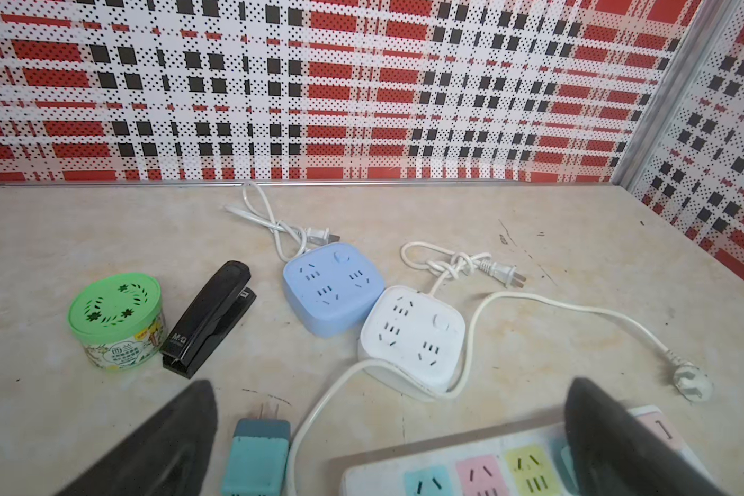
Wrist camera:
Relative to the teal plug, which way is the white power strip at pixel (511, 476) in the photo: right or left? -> Right
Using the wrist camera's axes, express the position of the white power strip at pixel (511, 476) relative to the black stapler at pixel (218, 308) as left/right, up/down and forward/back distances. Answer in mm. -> Right 254 mm, then down 101 mm, then back 64 mm
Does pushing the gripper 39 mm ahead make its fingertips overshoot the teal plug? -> No
